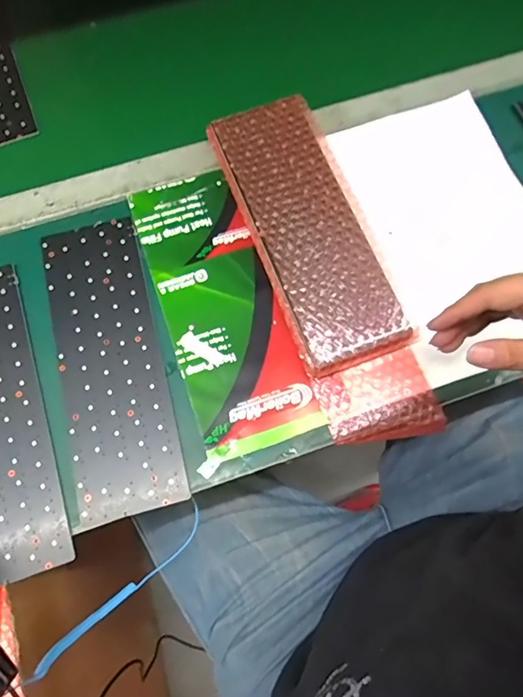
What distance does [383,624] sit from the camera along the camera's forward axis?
297 millimetres

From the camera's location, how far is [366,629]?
1.013ft

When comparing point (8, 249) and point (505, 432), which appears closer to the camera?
point (8, 249)

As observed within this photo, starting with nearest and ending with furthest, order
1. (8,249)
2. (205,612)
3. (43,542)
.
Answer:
(43,542), (8,249), (205,612)

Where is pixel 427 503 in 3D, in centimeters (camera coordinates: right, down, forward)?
(18.7, 17.4, 52.7)

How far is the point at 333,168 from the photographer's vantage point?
467 millimetres

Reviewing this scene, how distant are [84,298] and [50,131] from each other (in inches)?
27.85

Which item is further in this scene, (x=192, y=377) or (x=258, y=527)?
(x=258, y=527)

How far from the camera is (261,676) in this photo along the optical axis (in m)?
0.462

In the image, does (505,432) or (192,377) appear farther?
(505,432)

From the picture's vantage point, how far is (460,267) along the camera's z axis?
63.9 centimetres

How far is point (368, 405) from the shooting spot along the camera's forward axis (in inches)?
16.31

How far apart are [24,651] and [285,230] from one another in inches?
20.93

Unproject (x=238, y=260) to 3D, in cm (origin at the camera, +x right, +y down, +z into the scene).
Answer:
(-2.3, -8.7, 46.5)

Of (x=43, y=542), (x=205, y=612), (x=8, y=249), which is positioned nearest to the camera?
(x=43, y=542)

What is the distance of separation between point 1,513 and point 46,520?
0.039 meters

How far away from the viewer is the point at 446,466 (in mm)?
550

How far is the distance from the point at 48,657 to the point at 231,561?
193 mm

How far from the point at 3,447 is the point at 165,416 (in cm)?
14.3

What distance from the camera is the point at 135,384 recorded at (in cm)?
42.6

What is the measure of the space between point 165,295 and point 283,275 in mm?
117

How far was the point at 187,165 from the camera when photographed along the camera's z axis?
0.496 meters

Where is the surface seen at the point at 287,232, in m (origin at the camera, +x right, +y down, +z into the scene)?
(0.025, -0.109, 0.443)
